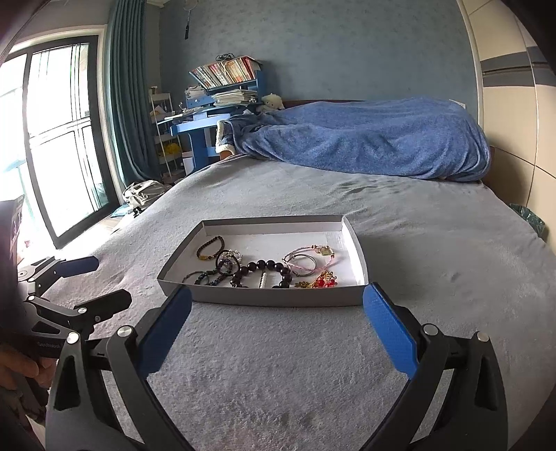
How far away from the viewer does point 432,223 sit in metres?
0.41

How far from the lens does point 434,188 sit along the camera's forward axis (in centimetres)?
61.1

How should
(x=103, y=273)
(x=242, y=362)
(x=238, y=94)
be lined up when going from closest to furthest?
(x=242, y=362)
(x=103, y=273)
(x=238, y=94)

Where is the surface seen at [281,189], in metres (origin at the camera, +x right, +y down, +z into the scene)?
(0.018, -0.116, 0.651)

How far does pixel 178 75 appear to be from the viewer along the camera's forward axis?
168.8 cm

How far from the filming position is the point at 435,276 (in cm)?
26.6

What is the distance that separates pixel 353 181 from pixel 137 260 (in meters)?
0.69

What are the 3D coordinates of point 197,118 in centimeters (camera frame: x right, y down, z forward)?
(-60.9, -85.5, 144.6)

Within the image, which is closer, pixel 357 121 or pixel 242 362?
pixel 242 362

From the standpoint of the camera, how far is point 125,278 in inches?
12.87

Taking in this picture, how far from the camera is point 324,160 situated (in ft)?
2.99

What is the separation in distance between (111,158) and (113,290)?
6.343 feet

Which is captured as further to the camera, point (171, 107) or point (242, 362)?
point (171, 107)

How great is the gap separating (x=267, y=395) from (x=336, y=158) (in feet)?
2.98

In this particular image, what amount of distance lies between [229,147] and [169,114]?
4.871ft

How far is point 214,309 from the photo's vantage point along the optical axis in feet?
0.87

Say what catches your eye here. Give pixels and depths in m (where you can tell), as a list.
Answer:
- gold bead (203, 258): 0.363 m
- large dark bead bracelet (266, 272)
- grey bedspread (278, 375): 0.180 m
- shallow grey cardboard tray (278, 299): 0.254 m
- blue blanket (365, 142): 0.826 m

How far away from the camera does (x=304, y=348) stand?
207mm
